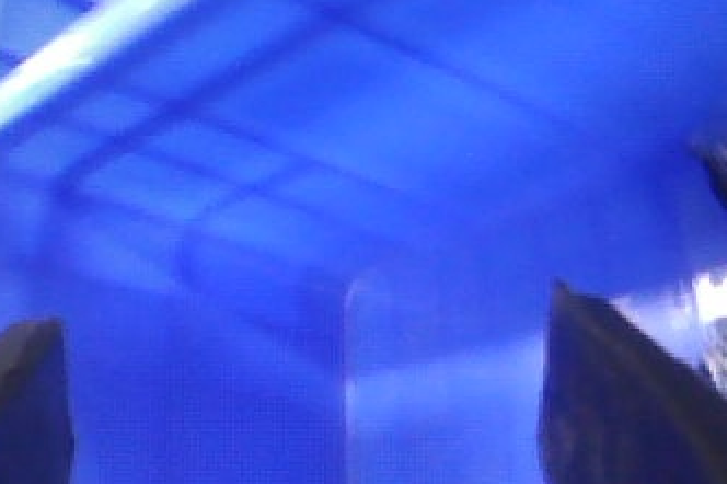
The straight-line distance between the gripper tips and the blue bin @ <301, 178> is 20.2 centimetres.
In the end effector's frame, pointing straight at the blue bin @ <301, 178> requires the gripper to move down.
